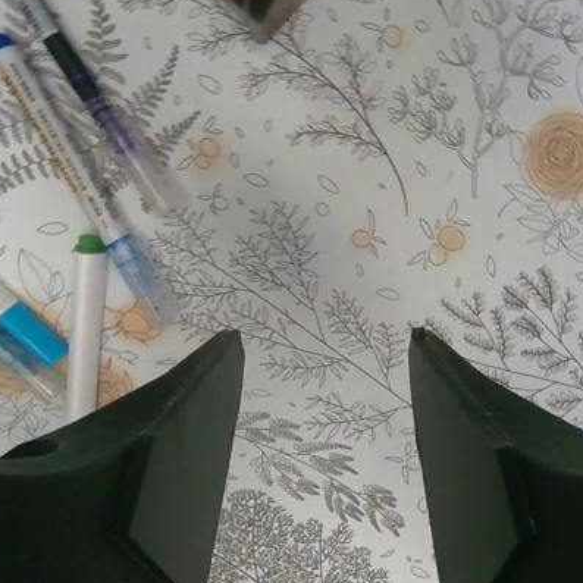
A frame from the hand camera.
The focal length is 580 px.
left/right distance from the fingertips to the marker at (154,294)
Left: 3.0 inches.
